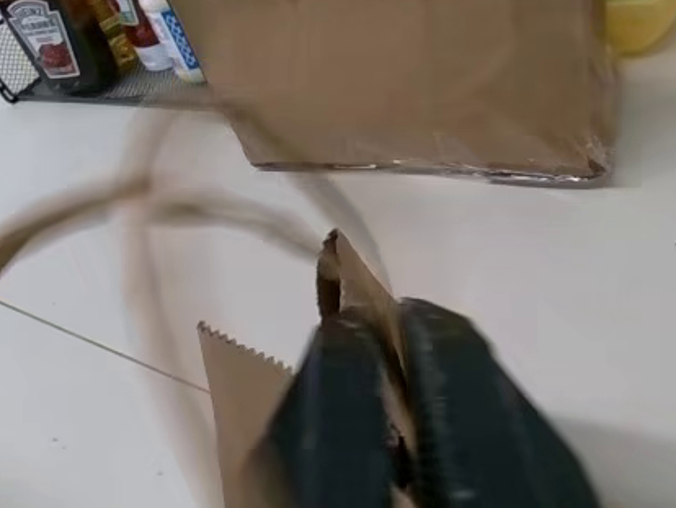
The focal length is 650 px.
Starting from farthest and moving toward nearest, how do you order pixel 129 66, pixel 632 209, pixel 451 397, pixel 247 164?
pixel 129 66 → pixel 247 164 → pixel 632 209 → pixel 451 397

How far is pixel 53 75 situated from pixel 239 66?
285 mm

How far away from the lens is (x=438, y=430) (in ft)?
0.215

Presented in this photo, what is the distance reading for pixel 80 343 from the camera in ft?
1.173

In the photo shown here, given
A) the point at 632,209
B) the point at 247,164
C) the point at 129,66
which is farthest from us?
the point at 129,66

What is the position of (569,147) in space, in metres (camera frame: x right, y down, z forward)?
(0.116, -0.053, 0.326)

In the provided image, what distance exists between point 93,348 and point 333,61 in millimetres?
205

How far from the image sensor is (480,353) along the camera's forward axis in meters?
0.076

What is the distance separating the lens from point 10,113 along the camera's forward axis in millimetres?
609

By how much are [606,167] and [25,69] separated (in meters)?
0.547

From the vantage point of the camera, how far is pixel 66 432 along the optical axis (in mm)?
318

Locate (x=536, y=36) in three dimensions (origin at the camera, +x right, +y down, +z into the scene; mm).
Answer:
(88, -97, 289)

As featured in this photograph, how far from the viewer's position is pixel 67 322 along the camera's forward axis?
372mm

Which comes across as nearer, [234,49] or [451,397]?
[451,397]

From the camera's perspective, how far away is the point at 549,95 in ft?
1.010

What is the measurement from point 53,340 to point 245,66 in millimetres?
193

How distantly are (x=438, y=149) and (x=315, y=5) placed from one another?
0.102 meters

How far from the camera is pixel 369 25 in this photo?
320 mm

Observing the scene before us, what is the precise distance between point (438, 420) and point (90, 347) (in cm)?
32.6

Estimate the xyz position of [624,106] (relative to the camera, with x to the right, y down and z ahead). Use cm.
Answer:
(16.1, -8.2, 36.5)

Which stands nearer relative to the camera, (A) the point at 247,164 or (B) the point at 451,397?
(B) the point at 451,397

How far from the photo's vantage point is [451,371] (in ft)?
0.238
